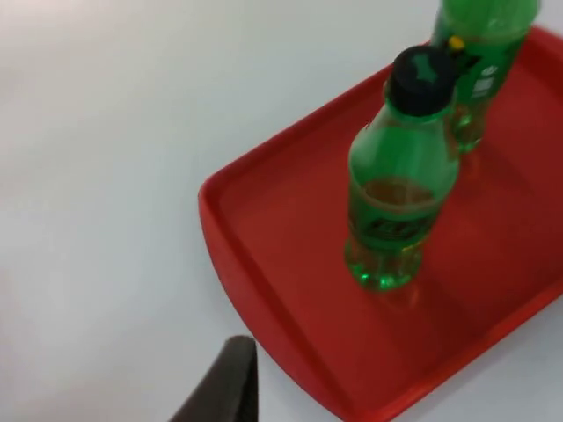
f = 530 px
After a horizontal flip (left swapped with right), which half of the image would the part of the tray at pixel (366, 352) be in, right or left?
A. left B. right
A.

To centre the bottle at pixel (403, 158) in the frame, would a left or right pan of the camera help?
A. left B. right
B.

